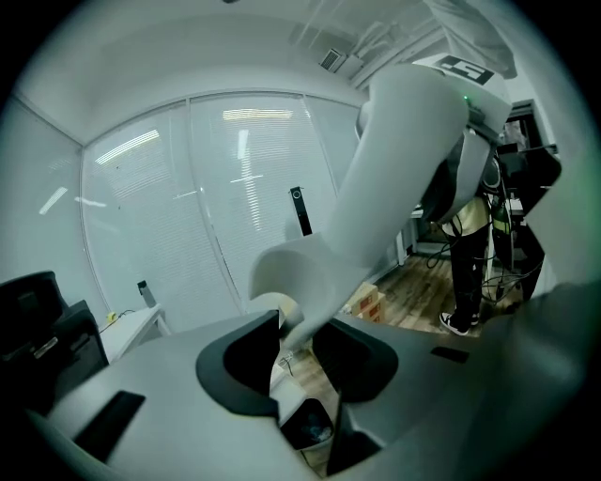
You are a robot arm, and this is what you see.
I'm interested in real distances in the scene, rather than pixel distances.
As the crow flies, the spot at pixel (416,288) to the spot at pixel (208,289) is 2.004 meters.
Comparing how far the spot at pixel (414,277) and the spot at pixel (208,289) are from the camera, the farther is the spot at pixel (414,277).
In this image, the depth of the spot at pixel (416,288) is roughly 1.242 meters.
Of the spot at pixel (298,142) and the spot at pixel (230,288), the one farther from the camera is the spot at pixel (298,142).
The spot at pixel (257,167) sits 1.053 meters from the camera.
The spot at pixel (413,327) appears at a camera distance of 0.859 meters.
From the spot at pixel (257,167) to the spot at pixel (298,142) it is 0.487 meters.
